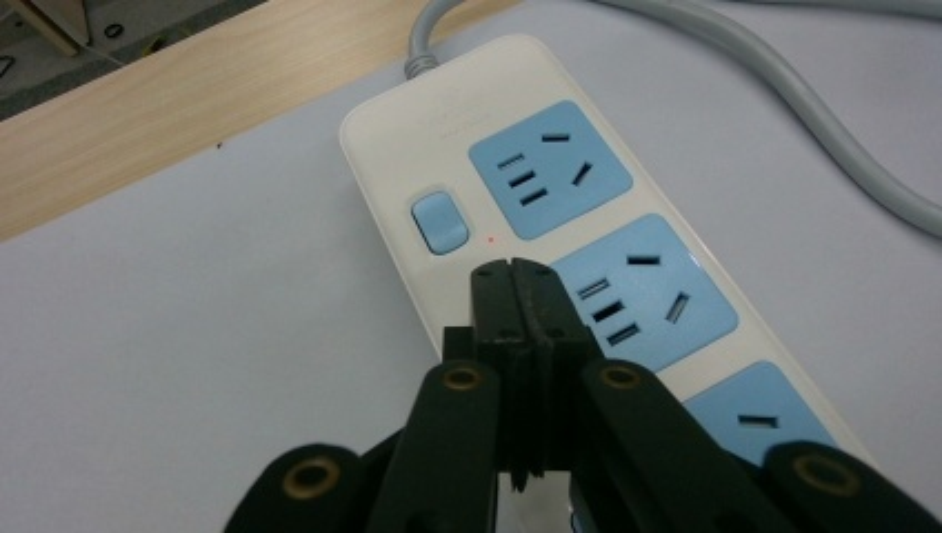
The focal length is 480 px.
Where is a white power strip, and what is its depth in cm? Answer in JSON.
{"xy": [556, 223], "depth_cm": 12.4}
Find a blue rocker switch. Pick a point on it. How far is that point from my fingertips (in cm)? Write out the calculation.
Where the fingertips would meet: pixel (512, 298), depth: about 11.4 cm
Blue rocker switch: pixel (441, 223), depth: about 12.9 cm
Forward = object depth - fingertip depth = 12.9 - 11.4 = 1.5 cm
Right of the fingertips: about -1.8 cm
Down from the fingertips: about -1.9 cm
Distance = sqrt(forward^2 + right^2 + down^2) = sqrt(1.5^2 + (-1.8)^2 + (-1.9)^2) = 3.0 cm
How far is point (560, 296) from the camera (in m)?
0.087
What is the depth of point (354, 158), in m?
0.143
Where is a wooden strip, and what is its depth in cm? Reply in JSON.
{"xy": [167, 109], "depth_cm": 23.1}
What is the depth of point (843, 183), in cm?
15.1
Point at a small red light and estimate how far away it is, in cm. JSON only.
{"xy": [492, 238], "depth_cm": 12.5}
